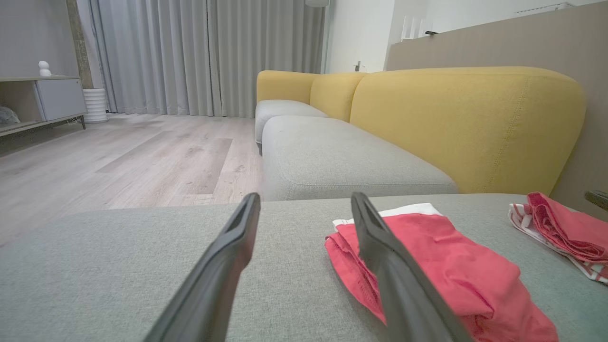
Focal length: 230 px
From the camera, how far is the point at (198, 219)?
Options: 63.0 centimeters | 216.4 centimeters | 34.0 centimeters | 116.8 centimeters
34.0 centimeters
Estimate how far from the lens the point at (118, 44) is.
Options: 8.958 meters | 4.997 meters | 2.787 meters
2.787 meters
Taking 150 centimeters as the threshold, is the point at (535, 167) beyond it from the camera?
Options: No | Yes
No
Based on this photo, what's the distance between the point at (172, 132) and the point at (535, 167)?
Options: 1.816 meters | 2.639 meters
2.639 meters
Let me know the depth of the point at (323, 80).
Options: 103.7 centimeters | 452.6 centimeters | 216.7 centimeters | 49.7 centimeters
216.7 centimeters
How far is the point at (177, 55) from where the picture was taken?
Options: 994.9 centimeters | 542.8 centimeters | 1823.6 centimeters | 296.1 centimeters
296.1 centimeters
